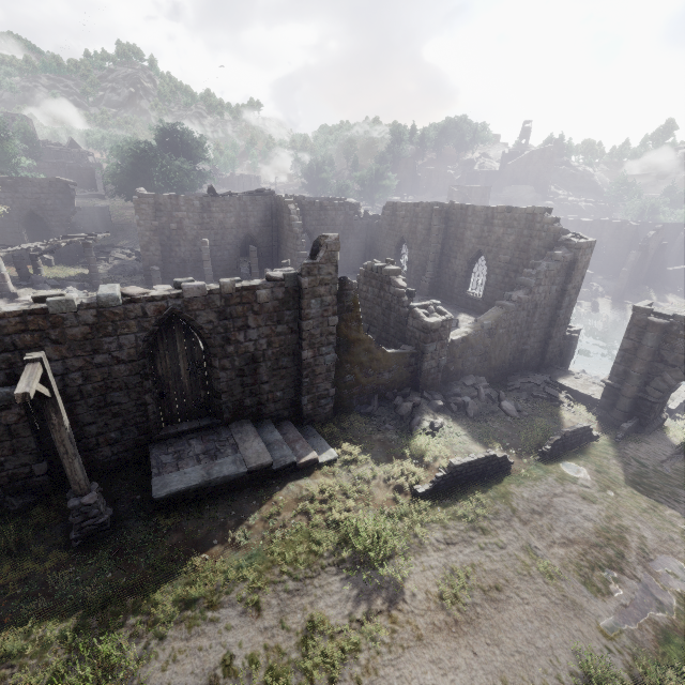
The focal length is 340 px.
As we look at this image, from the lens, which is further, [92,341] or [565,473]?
[565,473]

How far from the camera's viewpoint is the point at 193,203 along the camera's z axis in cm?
2583

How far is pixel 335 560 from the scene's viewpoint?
8.00 metres

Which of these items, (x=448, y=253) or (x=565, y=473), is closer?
(x=565, y=473)

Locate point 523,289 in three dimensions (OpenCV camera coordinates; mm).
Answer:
(9278, -2709, 17516)

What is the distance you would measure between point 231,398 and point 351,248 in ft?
83.4

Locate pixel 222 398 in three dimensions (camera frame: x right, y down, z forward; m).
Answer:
(-3.96, 1.85, 11.26)

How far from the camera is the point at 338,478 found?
10695 mm

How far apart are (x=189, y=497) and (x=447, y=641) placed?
6.98 meters

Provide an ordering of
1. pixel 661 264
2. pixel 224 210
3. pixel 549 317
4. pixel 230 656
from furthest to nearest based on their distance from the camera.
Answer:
pixel 661 264, pixel 224 210, pixel 549 317, pixel 230 656

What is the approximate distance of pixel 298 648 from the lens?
21.1 feet

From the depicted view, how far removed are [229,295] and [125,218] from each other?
47718 millimetres

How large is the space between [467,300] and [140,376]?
2126 cm

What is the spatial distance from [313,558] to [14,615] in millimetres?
5968

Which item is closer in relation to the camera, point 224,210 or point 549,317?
point 549,317

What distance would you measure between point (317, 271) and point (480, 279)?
45285mm

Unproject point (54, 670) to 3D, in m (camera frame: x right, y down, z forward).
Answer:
(-4.97, 5.66, 5.91)

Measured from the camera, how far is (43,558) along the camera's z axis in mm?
7848

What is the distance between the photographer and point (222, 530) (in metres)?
8.79

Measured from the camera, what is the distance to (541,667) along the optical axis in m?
6.46

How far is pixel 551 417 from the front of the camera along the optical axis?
52.4 ft

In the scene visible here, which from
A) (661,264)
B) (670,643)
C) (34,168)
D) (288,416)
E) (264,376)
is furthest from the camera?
(34,168)

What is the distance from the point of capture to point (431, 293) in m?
27.3
